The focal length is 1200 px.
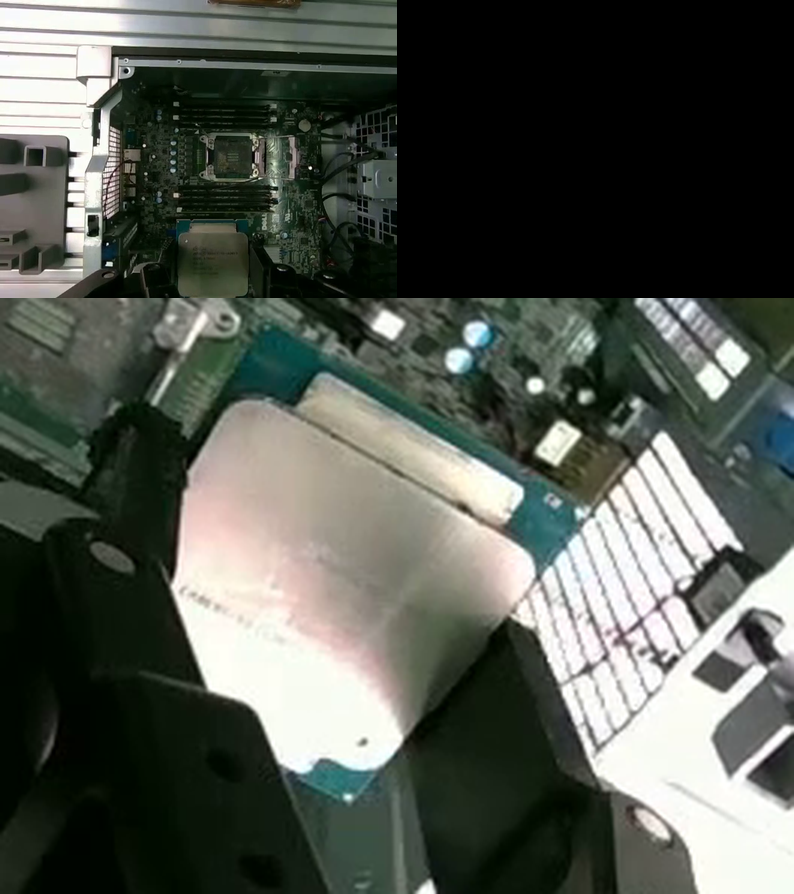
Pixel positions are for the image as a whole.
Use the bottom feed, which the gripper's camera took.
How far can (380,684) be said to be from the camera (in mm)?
157

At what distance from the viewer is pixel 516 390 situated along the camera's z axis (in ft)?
1.234

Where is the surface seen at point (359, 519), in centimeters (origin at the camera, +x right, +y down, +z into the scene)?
(-0.5, -0.9, 14.4)

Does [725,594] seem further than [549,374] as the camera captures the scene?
No

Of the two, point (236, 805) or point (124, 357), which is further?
point (124, 357)

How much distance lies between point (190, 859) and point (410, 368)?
309 mm

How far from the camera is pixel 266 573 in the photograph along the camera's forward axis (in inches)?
5.80

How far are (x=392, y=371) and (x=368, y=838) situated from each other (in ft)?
0.463

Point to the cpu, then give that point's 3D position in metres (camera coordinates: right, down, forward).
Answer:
(344, 579), at (-0.007, -0.002, 0.149)

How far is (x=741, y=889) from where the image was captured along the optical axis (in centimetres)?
50.8

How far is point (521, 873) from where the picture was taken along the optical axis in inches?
5.15

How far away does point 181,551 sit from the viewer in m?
0.145

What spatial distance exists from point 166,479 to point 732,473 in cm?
18.0

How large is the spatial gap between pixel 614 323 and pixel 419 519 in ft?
0.798

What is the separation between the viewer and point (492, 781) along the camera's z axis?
144 millimetres

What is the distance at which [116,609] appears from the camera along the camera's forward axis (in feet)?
0.336

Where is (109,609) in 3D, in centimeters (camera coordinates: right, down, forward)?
(-2.5, 0.1, 10.2)

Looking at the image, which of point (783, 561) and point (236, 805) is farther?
point (783, 561)
